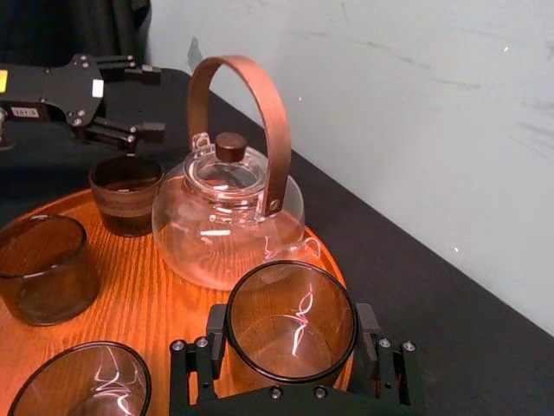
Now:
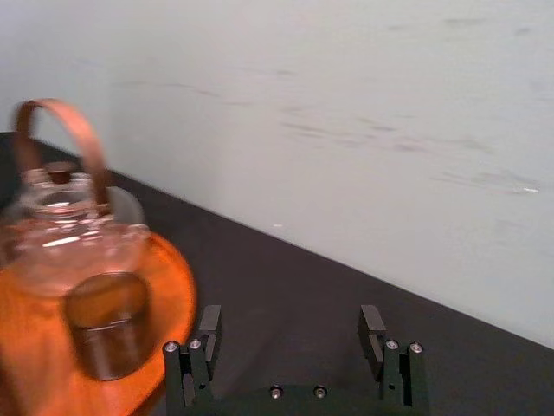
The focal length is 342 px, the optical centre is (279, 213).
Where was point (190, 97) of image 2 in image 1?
[383, 63]
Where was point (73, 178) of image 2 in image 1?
[243, 156]
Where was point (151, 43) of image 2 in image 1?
out of view
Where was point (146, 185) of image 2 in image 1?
[298, 155]
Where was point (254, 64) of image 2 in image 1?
[505, 30]
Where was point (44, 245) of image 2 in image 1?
[200, 233]
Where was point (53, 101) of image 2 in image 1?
[243, 63]
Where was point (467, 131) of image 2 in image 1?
out of view
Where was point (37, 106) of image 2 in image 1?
[224, 66]
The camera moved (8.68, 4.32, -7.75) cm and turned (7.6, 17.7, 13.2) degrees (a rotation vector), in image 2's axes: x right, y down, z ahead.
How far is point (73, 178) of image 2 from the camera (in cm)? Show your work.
In image 1: (243, 156)
Lens distortion: small
Without the rotation = (243, 156) rotated by (-7.6, -17.7, -13.2) degrees = (123, 222)
Parallax in x = 123 - 73 = 50 px
Pixels from centre = 123 - 279 = -156 px
Depth = (focal length * move right - pixels from centre * move ahead) / parallax = (342 * 8.68 - (-156) * (-7.75)) / 50 = (2968.56 - 1209) / 50 = 1759.56 / 50 = 35.2 cm
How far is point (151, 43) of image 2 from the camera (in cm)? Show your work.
In image 1: out of view, so can't triangulate
Estimated depth ~ 48.7 cm
